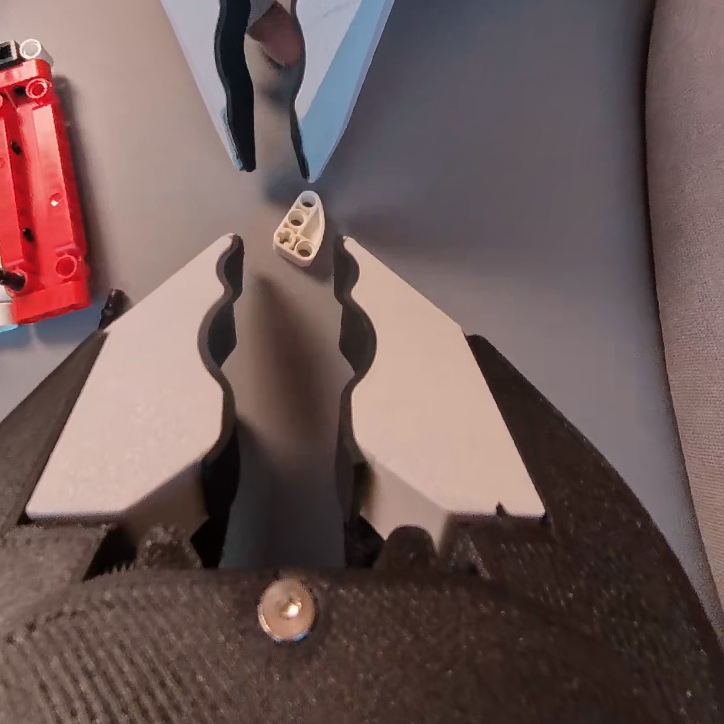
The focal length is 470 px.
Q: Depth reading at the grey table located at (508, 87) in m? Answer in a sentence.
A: The distance from the camera to the grey table located at (508, 87) is 0.187 m.
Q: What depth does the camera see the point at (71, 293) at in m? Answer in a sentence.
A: The photo places the point at (71, 293) at a depth of 0.129 m.
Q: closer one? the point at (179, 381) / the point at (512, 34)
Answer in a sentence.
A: Between the point at (179, 381) and the point at (512, 34), the one closer to the camera is the point at (179, 381).
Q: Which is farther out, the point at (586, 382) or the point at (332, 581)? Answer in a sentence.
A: Between the point at (586, 382) and the point at (332, 581), the greater distance from the camera belongs to the point at (586, 382).
